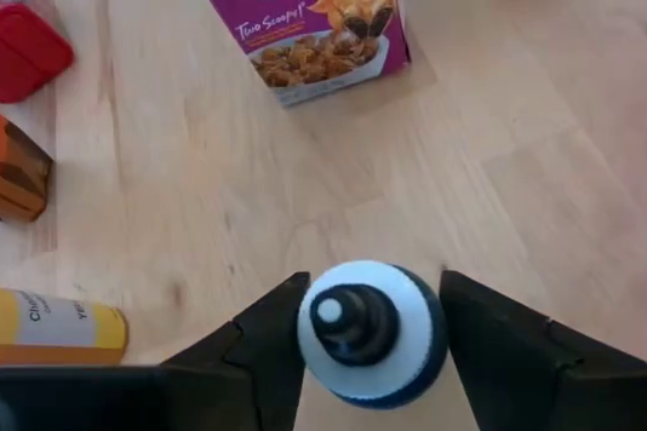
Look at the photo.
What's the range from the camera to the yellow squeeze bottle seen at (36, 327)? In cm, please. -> Approx. 14.7 centimetres
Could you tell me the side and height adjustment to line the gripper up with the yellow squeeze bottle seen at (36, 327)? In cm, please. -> Left by 12.4 centimetres, then down by 3.4 centimetres
